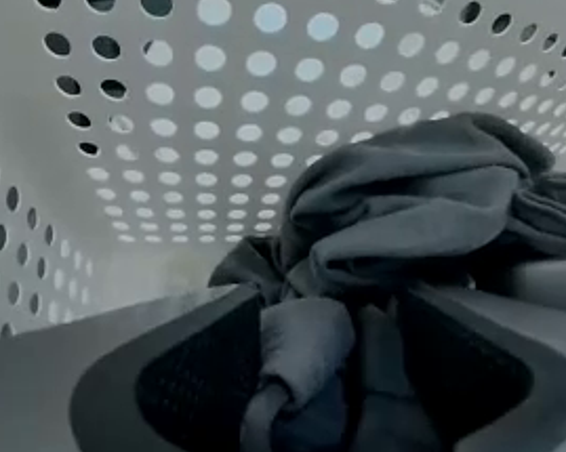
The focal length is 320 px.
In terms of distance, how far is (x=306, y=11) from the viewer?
0.073m

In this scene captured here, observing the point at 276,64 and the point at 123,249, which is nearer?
the point at 276,64

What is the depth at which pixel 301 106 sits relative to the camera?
0.351 feet

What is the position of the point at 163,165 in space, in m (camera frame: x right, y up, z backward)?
(-0.051, 0.024, -0.132)

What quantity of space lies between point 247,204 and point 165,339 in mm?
100

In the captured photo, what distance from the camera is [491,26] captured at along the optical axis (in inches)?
3.15

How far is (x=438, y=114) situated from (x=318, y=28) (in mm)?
69

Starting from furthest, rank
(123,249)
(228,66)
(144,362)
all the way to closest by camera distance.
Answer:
(123,249), (228,66), (144,362)

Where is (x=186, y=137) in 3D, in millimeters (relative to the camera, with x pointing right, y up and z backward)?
(-38, 32, -118)

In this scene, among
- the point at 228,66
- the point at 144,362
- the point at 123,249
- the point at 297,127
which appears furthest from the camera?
the point at 123,249

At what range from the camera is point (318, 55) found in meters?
0.088

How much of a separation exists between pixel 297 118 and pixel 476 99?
0.252 feet

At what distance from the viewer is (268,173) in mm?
141

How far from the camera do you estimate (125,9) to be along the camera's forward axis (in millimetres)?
70

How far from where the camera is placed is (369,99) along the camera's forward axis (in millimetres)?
108

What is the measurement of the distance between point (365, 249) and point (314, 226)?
2.3cm

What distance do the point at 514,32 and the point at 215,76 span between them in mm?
110

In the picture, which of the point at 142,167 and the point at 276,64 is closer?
the point at 276,64

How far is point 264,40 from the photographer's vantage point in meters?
0.082

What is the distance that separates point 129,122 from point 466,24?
0.124 metres

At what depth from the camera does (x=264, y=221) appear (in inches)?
7.05

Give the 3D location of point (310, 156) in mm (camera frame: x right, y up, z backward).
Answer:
(11, 29, -133)

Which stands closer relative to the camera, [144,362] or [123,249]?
[144,362]
